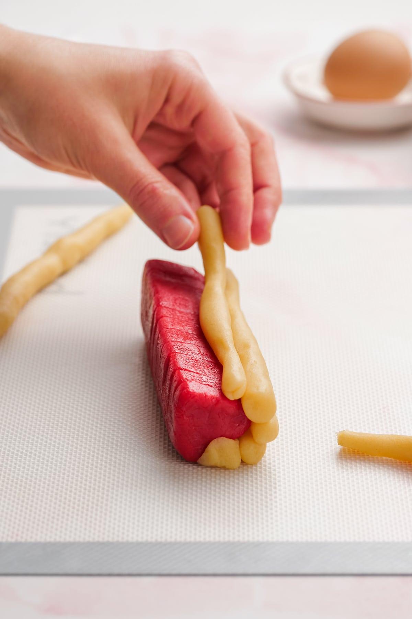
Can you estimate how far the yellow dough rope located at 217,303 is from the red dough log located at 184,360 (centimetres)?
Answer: About 4.2 centimetres.
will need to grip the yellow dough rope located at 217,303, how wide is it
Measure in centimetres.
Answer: About 1.2 centimetres.
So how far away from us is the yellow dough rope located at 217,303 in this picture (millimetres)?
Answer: About 530 millimetres.
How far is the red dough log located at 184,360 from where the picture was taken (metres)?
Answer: About 0.500 metres.
